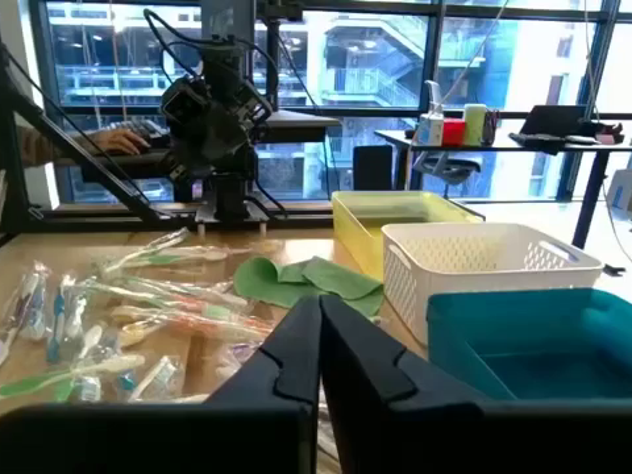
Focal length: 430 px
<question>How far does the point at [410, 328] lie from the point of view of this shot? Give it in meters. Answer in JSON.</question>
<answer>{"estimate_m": 0.45}</answer>
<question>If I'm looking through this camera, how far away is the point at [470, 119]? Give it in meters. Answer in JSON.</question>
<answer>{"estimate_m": 2.45}</answer>
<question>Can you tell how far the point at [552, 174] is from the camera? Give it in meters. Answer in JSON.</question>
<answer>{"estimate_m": 3.83}</answer>
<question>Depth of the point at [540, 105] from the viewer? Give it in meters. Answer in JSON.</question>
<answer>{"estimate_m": 2.61}</answer>
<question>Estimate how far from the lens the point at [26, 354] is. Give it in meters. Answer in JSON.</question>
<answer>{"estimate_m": 0.37}</answer>
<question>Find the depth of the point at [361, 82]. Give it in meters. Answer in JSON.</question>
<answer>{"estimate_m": 3.48}</answer>
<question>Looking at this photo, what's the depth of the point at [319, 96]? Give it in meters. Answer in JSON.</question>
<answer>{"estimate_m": 3.46}</answer>
